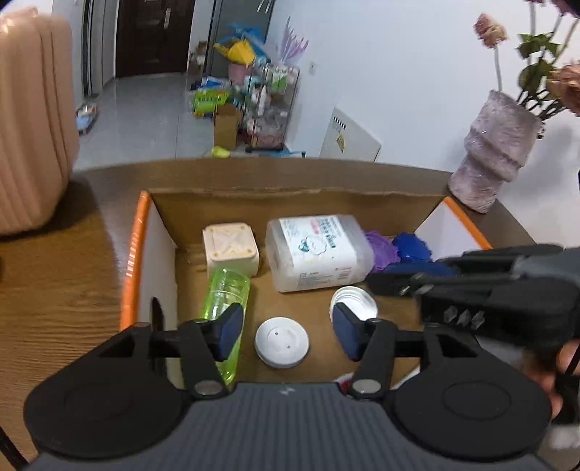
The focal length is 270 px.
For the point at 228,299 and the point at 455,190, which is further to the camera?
the point at 455,190

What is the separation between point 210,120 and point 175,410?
256.5 centimetres

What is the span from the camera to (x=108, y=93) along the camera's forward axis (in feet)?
8.407

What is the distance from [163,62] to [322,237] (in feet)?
14.693

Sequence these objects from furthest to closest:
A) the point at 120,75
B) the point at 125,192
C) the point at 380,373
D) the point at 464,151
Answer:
the point at 120,75
the point at 464,151
the point at 125,192
the point at 380,373

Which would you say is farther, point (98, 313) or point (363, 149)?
point (363, 149)

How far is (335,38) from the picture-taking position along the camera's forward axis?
1165 millimetres

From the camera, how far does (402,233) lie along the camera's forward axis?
0.310 m

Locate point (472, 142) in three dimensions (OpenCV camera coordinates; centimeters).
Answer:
(34.9, -18.8, 40.4)

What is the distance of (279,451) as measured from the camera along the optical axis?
0.126ft

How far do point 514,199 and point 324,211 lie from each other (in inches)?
24.31

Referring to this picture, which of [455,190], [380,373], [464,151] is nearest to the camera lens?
[380,373]

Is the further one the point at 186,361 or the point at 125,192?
the point at 125,192

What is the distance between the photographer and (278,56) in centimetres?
183.0

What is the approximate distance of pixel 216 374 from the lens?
0.208ft

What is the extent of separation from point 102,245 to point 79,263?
0.031 m

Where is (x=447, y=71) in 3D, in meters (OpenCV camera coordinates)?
(0.520, -0.557, 0.649)

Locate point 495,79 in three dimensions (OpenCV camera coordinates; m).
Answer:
(0.580, -0.455, 0.487)

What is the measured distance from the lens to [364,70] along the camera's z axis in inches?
40.26

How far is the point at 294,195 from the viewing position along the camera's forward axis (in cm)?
23.8

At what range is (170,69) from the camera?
3310 mm

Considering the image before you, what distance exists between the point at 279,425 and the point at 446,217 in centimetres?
32.2

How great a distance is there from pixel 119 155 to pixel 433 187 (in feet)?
6.504
